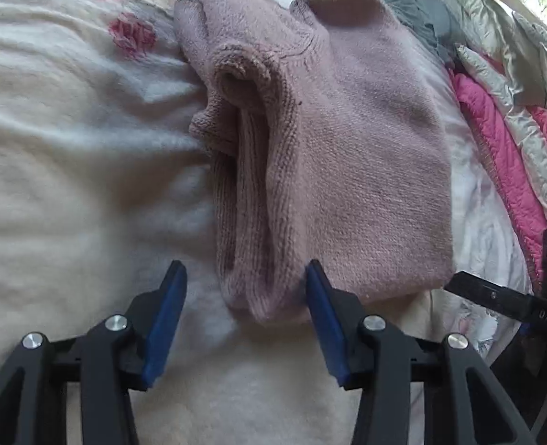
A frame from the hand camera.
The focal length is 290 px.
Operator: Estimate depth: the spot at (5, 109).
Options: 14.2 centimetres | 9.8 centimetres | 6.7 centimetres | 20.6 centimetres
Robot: 6.7 centimetres
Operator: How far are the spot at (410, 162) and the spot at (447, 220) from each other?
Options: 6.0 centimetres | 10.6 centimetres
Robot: 6.0 centimetres
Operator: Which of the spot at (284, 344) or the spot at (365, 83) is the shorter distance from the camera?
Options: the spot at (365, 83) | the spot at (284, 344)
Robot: the spot at (284, 344)
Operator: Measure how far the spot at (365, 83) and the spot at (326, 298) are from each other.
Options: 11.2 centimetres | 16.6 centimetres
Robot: 16.6 centimetres
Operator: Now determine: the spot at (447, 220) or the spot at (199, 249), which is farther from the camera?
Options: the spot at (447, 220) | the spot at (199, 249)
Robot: the spot at (447, 220)
